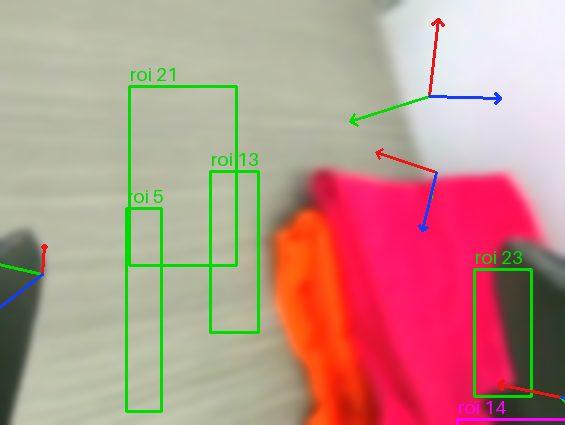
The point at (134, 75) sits 17.1 inches from the camera.
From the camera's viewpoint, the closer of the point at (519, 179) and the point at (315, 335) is the point at (315, 335).
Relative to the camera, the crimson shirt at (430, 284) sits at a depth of 19.8 inches.
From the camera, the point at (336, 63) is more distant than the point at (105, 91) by 7.0 inches.
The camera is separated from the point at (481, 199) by 22.7 inches.
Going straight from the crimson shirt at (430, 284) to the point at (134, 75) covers 9.2 inches.
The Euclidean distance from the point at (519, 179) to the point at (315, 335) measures 10.1 inches.
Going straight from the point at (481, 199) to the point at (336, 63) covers 6.1 inches.
